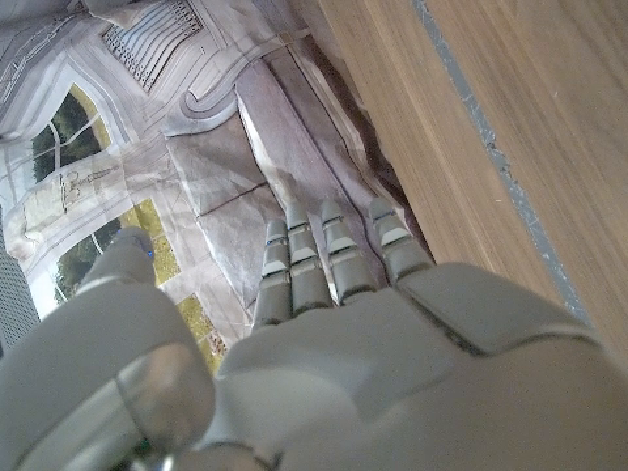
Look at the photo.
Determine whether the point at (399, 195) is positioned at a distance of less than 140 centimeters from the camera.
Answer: Yes.
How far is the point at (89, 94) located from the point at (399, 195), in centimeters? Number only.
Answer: 70.2
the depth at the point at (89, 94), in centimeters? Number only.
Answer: 60.9
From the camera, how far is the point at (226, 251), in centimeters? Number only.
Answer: 50.7
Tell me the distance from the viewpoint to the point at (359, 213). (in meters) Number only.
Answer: 0.557
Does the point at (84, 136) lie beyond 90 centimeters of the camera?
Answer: No.
